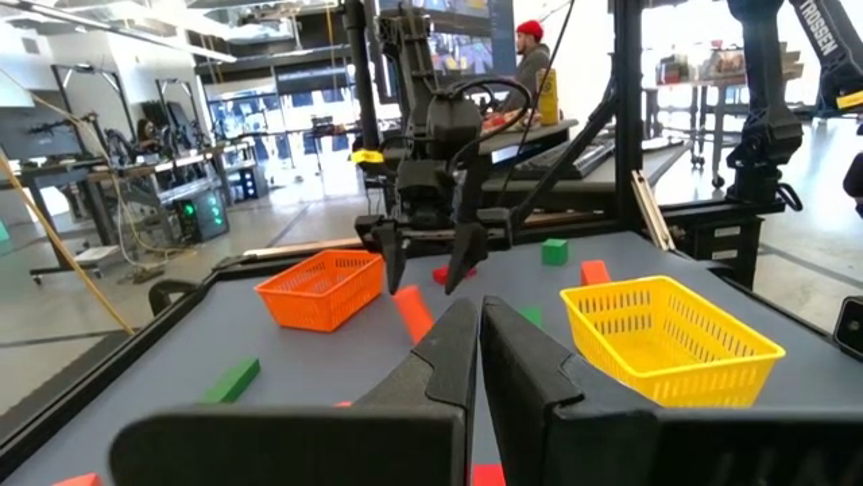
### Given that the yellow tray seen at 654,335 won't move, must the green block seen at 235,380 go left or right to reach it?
right

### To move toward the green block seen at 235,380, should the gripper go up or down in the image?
down

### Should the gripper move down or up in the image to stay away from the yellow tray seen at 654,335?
up

